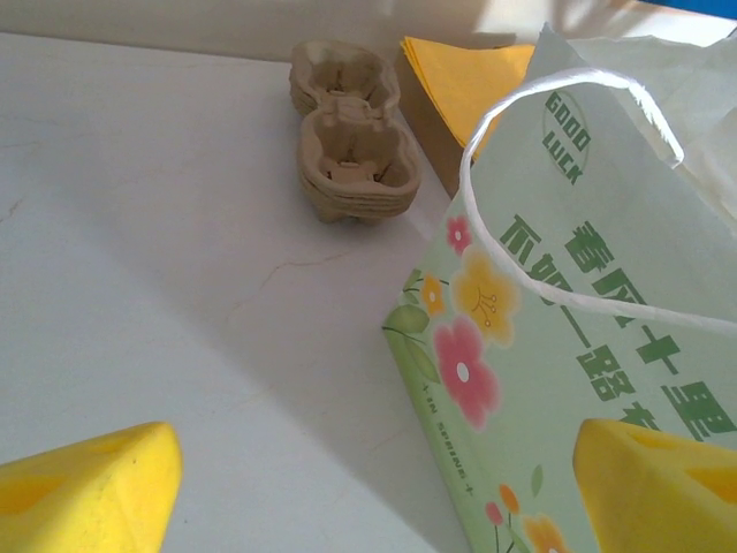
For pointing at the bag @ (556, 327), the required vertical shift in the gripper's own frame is down.
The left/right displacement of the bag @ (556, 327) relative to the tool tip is 81 mm right.
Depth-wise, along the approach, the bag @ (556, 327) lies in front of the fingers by 102 mm.
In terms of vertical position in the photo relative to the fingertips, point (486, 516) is further down.
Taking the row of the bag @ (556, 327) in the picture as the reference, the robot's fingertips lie below it.
